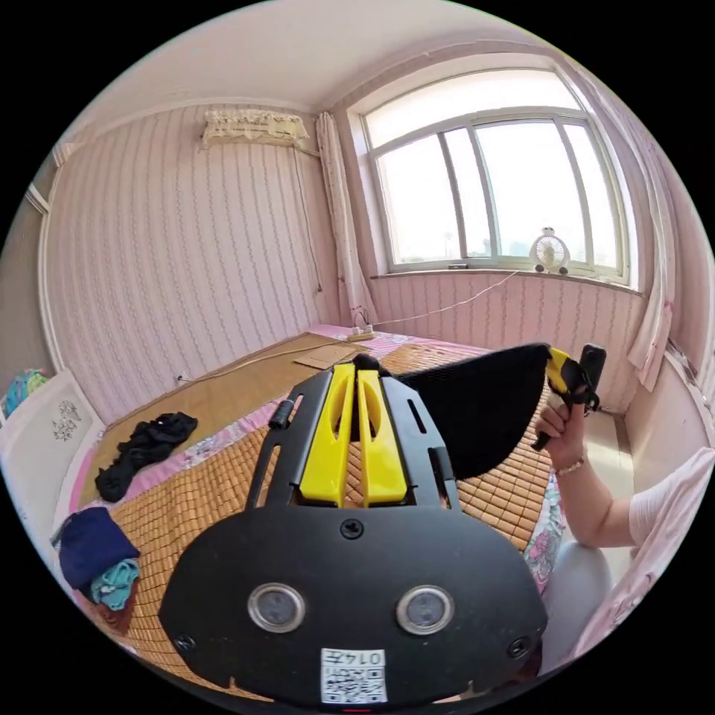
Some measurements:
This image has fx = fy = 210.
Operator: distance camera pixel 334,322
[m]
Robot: 2.1
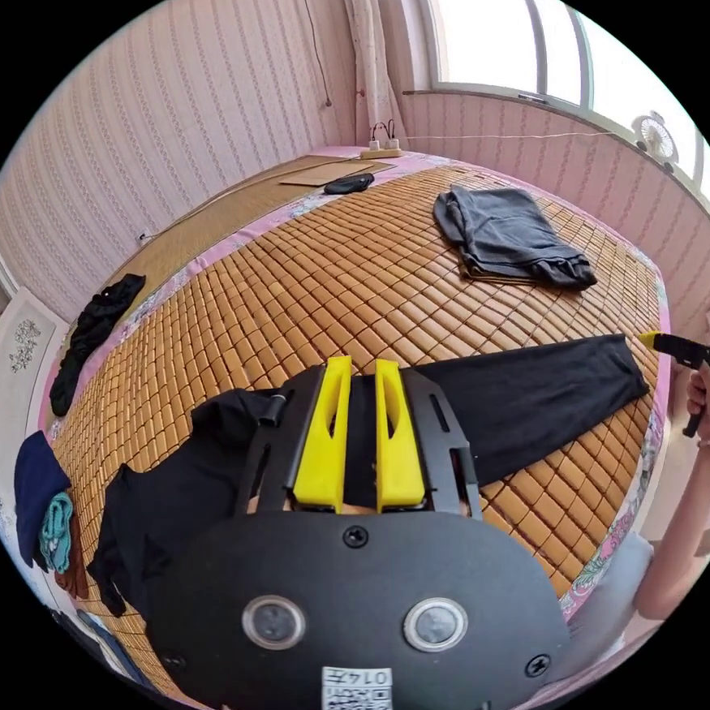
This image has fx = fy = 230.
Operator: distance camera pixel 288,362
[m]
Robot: 0.3
